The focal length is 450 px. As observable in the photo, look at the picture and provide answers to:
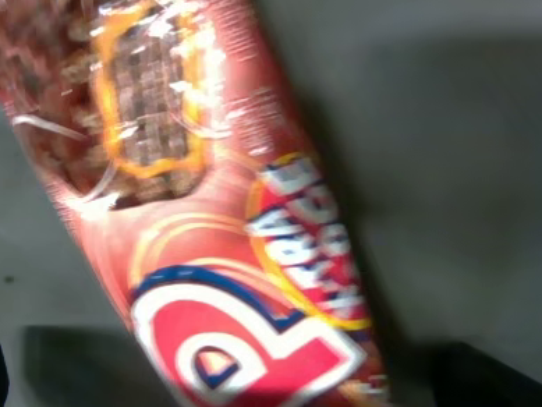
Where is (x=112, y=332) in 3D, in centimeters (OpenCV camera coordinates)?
(-3.4, 2.8, 9.4)

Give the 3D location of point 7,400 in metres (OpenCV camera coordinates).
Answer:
(-0.061, 0.046, 0.097)

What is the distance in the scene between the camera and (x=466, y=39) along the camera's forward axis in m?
0.082

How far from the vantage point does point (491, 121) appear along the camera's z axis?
84 mm

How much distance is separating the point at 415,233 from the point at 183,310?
0.047 metres

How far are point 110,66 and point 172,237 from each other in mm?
29

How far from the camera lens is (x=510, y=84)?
84mm

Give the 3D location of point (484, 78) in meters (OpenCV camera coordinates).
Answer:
(0.037, -0.022, 0.083)

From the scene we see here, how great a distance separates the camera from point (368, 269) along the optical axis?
0.301 ft

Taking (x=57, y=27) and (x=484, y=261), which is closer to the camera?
(x=57, y=27)

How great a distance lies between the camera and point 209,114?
0.069 metres

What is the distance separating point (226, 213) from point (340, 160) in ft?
0.087

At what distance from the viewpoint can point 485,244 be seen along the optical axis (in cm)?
9.1

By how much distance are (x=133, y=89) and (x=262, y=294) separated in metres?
0.039

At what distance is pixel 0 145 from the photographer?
0.272 feet

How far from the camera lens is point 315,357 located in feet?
0.248

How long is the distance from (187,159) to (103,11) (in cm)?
2.7

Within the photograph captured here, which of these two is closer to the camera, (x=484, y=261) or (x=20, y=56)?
(x=20, y=56)

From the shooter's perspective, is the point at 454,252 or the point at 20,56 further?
the point at 454,252

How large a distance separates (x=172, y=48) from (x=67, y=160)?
0.084ft

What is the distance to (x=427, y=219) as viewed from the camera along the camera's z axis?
0.089 meters
